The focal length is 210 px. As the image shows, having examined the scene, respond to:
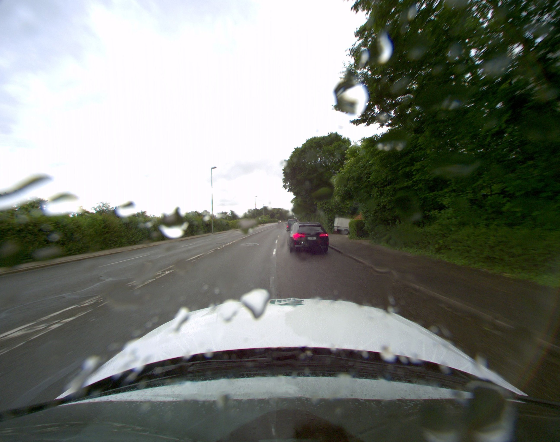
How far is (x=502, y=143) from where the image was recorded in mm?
4531

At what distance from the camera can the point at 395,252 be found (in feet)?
27.3

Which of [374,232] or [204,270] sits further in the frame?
[374,232]

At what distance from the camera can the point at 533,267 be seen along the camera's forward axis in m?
4.49

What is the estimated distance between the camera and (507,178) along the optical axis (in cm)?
504

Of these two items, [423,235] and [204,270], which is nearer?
[204,270]

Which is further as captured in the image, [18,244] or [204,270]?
[18,244]

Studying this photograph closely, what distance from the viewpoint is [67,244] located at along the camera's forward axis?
12037 mm

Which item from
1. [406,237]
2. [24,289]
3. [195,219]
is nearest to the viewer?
[24,289]

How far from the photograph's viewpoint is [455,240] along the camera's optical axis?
6281 mm

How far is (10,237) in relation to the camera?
9.61m

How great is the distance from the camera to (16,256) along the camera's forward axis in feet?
31.6

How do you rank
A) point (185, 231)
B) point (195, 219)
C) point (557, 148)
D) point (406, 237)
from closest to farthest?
point (557, 148) < point (406, 237) < point (185, 231) < point (195, 219)

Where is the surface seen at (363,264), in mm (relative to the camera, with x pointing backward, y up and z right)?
(-7231, -1512, 2744)

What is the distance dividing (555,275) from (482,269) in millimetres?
1199

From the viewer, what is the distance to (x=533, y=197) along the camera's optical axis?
5.92 meters

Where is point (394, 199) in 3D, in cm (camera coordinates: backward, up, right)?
(-930, 89, 492)

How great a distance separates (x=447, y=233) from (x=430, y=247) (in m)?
0.73

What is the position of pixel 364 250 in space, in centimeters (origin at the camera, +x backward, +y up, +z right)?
(-930, -137, 358)

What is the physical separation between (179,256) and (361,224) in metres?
11.5

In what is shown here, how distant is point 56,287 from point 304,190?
1016 inches

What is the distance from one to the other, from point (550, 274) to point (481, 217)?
85.9 inches

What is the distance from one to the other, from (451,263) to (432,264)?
19.5 inches
